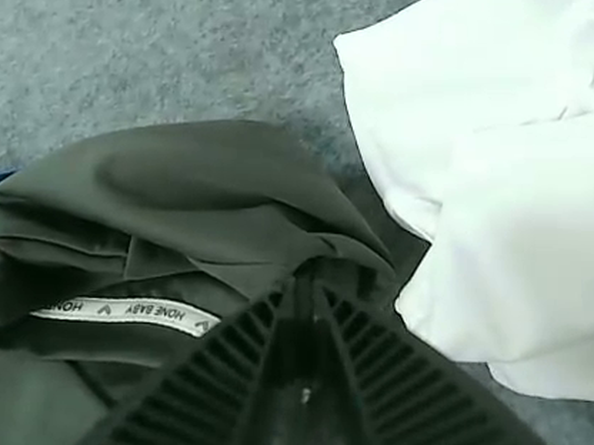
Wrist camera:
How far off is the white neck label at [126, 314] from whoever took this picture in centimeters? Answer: About 23.2 centimeters.
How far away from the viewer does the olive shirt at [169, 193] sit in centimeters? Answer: About 21.7 centimeters.
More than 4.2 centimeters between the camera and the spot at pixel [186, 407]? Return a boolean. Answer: True
